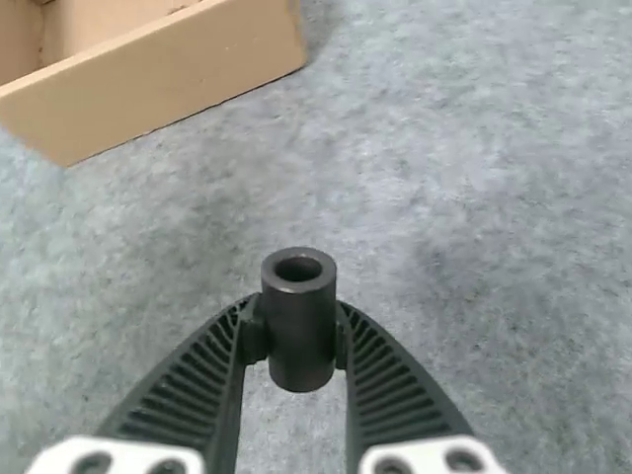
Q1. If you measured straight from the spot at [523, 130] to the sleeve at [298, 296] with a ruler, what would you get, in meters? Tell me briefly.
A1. Roughly 0.202 m.

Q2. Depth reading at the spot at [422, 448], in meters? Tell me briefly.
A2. Depth: 0.076 m.

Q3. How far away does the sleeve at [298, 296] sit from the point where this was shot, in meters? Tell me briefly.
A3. The sleeve at [298, 296] sits about 0.111 m away.

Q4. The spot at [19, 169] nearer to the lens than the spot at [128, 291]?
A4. No

